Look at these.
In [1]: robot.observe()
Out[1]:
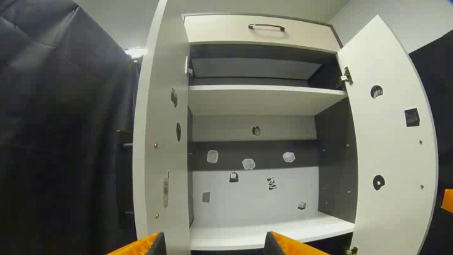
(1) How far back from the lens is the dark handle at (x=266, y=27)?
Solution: 0.572 m
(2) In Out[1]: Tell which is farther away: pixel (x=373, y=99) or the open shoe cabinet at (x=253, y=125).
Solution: The open shoe cabinet at (x=253, y=125)
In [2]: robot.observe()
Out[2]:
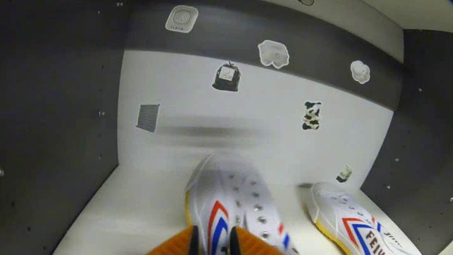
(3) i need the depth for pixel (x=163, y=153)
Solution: 0.285 m
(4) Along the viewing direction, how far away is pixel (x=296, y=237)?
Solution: 0.197 m
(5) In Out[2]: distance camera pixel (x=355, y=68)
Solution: 0.259 m
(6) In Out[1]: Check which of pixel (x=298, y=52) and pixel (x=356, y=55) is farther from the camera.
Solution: Pixel (x=298, y=52)
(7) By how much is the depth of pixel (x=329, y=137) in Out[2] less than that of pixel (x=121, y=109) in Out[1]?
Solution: 0.689 m
